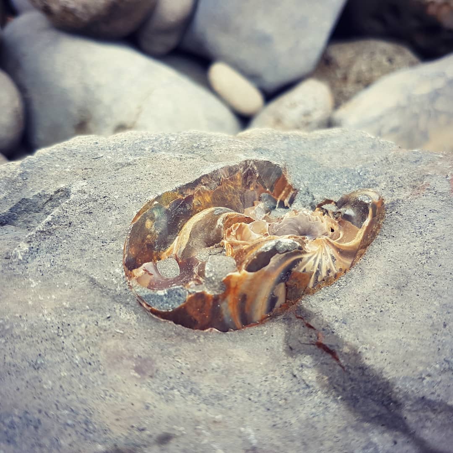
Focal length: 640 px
Which has the lower depth value, point x=210, y=268 or the rounded stone at x=298, y=108? Use a full sentence. Of point x=210, y=268 and the rounded stone at x=298, y=108, the one in front from the camera's view is point x=210, y=268.
Estimate the camera's range to point x=27, y=259. Measure in inches. Use a full sentence. The distance from the camera to point x=27, y=259 is 9.6 inches.
Estimate the camera's range to point x=272, y=287. Measure in inches. Use a full sentence. Looking through the camera, point x=272, y=287 is about 9.4 inches away.
Find the depth of point x=264, y=341. Measure in inches. Use a full sentence. The distance from the camera to point x=264, y=341 is 9.4 inches.
